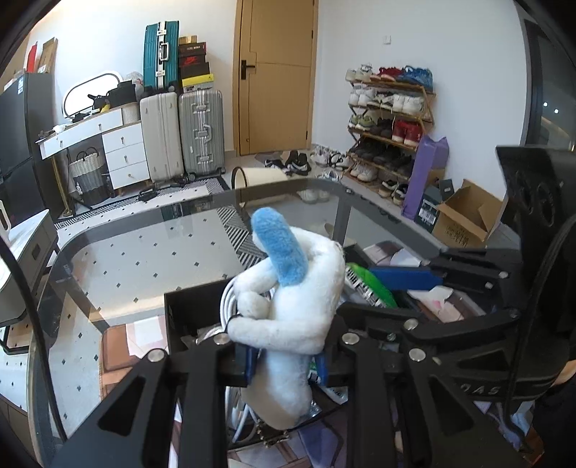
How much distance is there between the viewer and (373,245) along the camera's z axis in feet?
1.090

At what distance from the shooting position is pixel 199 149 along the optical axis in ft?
5.021

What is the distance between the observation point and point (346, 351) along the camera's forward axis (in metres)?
0.073

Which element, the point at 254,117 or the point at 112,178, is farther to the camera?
the point at 254,117

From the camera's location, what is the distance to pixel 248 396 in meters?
0.085

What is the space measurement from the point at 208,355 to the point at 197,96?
1.753m

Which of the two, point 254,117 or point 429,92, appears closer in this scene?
point 429,92

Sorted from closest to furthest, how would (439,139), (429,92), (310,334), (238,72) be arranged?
(310,334)
(429,92)
(439,139)
(238,72)

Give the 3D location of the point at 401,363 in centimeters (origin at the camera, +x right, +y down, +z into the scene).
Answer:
(4.3, 4.6, 6.5)

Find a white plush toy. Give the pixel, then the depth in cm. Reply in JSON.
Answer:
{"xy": [288, 310], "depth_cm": 7.7}

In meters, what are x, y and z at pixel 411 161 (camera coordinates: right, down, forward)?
(0.880, -0.555, 1.318)

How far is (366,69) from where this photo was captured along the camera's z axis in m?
1.202

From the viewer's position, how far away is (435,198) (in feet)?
3.579

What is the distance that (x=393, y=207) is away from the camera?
140.0cm

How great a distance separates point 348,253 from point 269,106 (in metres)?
2.324

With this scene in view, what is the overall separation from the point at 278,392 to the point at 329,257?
0.062 meters

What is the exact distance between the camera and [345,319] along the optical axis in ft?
0.413

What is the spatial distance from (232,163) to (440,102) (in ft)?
6.099
